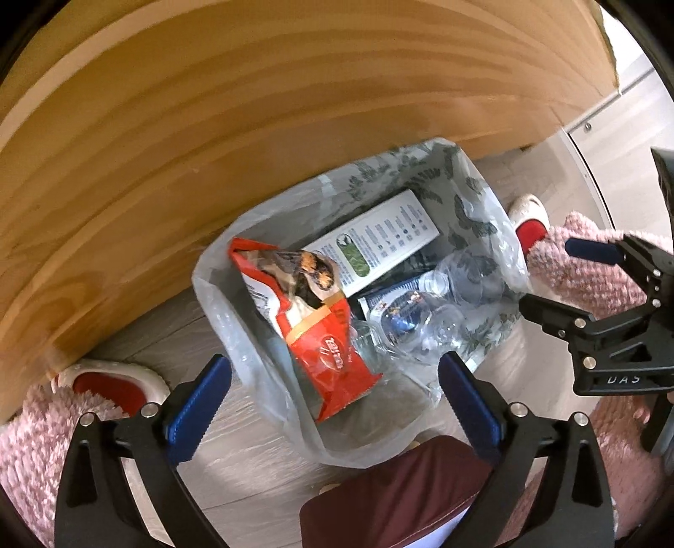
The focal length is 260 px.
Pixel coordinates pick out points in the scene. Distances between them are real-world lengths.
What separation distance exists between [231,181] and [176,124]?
0.198 feet

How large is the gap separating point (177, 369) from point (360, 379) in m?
0.28

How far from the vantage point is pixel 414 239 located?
0.30 m

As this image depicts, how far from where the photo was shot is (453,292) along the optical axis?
0.987 ft

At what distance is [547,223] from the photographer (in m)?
0.39

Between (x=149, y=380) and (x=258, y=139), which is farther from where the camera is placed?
(x=149, y=380)

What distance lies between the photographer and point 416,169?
259 millimetres

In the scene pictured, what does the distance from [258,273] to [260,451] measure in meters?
0.29

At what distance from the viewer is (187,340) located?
31.7cm

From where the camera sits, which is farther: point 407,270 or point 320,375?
point 407,270

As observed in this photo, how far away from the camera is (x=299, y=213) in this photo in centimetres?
19.8

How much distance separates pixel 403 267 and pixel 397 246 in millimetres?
27

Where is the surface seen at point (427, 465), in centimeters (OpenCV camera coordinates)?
(11.4, 21.9, 24.1)

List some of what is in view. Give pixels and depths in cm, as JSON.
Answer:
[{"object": "trash bin", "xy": [219, 304], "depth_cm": 15.7}]

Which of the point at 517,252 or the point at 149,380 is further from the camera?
the point at 149,380

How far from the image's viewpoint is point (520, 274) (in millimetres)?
210

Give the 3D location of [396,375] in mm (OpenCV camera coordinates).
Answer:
(61, 89, 236)

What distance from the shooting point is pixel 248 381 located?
15.2 cm
